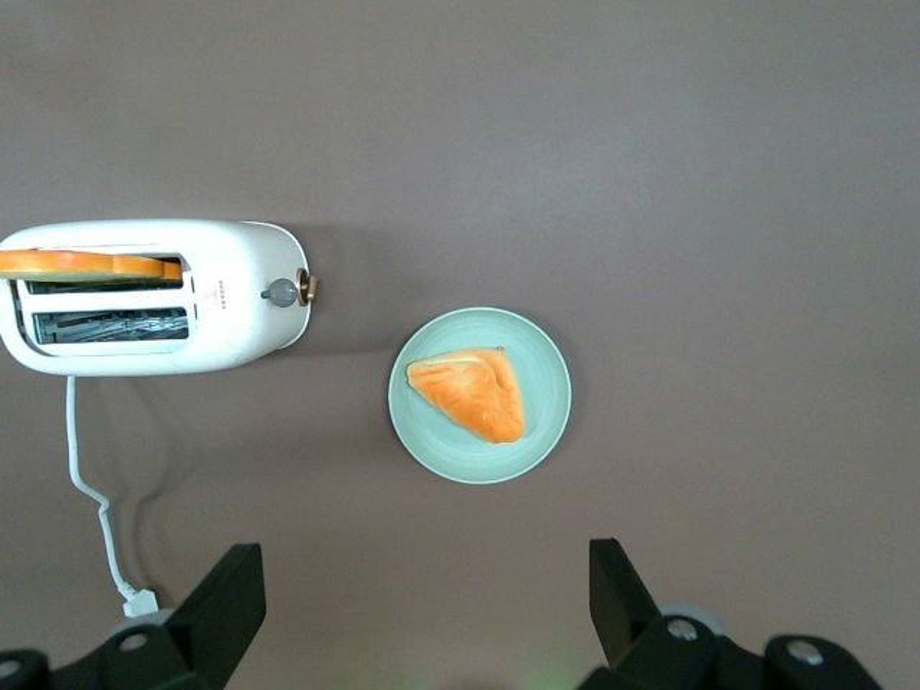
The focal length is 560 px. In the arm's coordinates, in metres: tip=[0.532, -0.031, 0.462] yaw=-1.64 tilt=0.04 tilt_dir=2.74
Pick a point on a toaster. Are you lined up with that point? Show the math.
Toaster: at (151, 295)
Spot straight below the gripper: (463, 326)
Error right in the picture ≈ -0.253 m
Error up in the picture ≈ 0.052 m
Picture right, in the arm's axes = (cos(yaw), sin(yaw)) = (cos(-1.64), sin(-1.64)) = (-0.069, -0.998)
Picture up, in the arm's axes = (-sin(yaw), cos(yaw)) = (0.998, -0.069)
Move = error right · picture right + error up · picture up = -0.253 · (-0.069, -0.998) + 0.052 · (0.998, -0.069) = (0.069, 0.249) m
Target = tip + move = (0.532, -0.031) + (0.069, 0.249) = (0.601, 0.218) m
Distance to move = √(0.069² + 0.249²) = 0.258 m
Lined up (within 0.02 m)? 0.258 ≥ 0.02, so no
